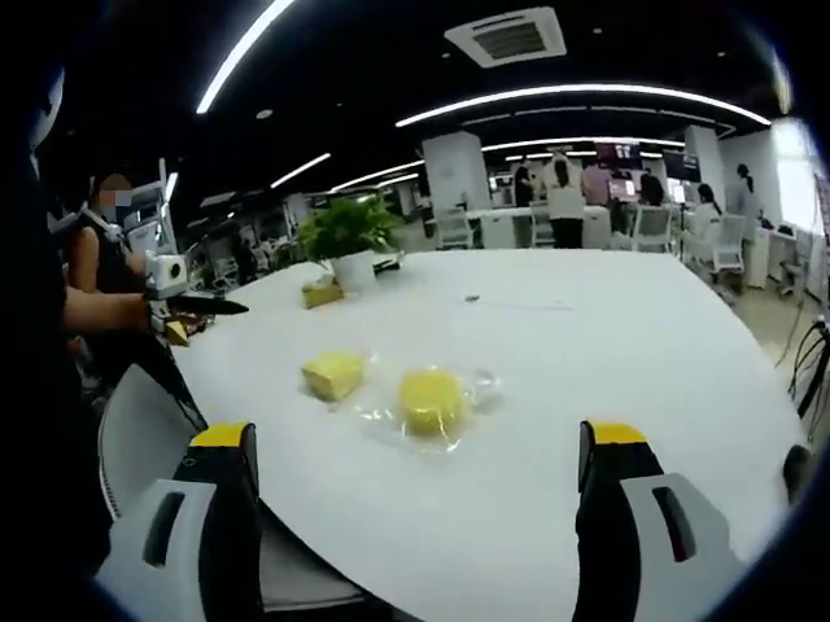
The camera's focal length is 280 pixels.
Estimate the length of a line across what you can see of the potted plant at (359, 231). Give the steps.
Real size ≈ 26.2 cm
Edges: (330, 261), (385, 206)
Size in pixels = sqrt((385 - 330)^2 + (261 - 206)^2) = 78 px
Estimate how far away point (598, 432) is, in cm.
8.4
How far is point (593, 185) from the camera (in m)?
2.51
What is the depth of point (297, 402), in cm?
38.5
